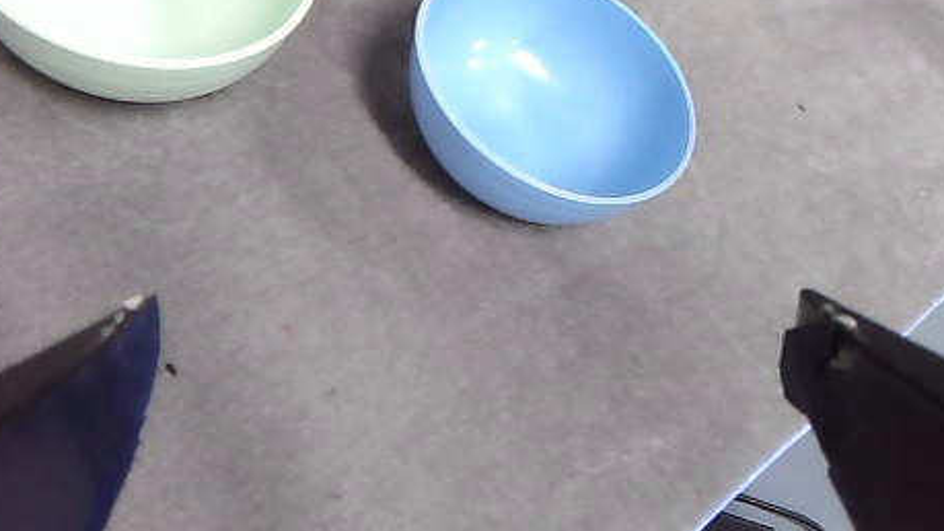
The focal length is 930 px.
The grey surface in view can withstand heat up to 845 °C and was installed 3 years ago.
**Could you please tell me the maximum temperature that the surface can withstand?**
The surface can withstand heat up to 845 °C.

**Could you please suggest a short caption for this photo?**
Two bowls, one blue and one pale green, on a grey surface.

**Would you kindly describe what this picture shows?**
A blue bowl and a partly visible pale green bowl rest on a mottled grey surface, with dark gripper fingers reaching in from the left and right edges.

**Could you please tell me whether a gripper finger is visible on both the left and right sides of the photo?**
Yes, a dark gripper finger is visible on each side.

**How far am I from the blue bowl at (x=554, y=85), measured at the fingertips? Roughly is fine.**
14 in

